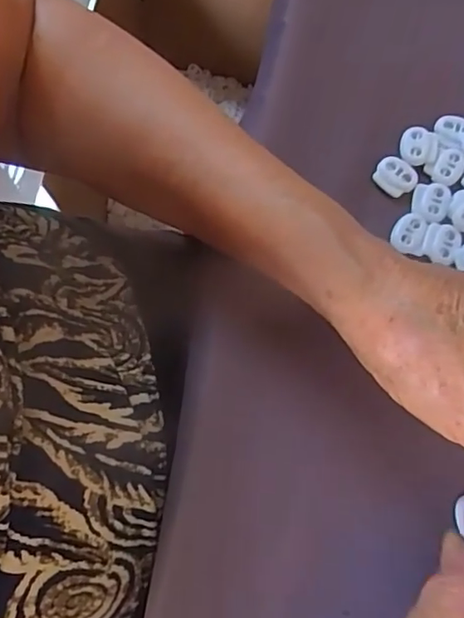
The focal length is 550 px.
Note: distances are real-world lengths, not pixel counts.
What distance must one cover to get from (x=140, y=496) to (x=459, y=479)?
15.3cm

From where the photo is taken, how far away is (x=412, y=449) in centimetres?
26.9

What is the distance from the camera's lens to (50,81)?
253 millimetres

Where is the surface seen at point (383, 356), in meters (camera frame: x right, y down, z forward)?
(0.052, 0.016, 0.194)

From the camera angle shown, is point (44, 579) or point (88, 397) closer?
point (44, 579)

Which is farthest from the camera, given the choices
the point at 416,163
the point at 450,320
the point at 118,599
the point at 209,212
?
the point at 416,163

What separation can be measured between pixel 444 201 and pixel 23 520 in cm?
25.5

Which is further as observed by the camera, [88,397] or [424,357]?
[88,397]

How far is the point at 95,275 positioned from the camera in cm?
31.2

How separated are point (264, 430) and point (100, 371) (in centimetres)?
8.8

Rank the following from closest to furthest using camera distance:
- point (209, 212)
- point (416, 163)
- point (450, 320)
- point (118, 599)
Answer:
1. point (450, 320)
2. point (209, 212)
3. point (118, 599)
4. point (416, 163)

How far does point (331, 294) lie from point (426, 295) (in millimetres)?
33

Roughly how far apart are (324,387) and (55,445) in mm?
132

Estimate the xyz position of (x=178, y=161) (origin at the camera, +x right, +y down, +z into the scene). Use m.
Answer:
(-0.023, -0.063, 0.236)

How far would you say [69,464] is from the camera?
0.828 feet

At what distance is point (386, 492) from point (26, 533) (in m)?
0.165

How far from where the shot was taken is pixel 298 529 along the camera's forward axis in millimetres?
266

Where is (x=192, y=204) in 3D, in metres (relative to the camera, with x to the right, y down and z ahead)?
(-0.017, -0.046, 0.241)

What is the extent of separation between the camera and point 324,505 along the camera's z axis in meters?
0.270

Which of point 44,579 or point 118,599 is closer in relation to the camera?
point 44,579

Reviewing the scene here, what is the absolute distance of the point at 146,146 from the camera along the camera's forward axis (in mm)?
244

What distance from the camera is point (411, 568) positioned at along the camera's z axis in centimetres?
25.3

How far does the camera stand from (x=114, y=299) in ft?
1.028
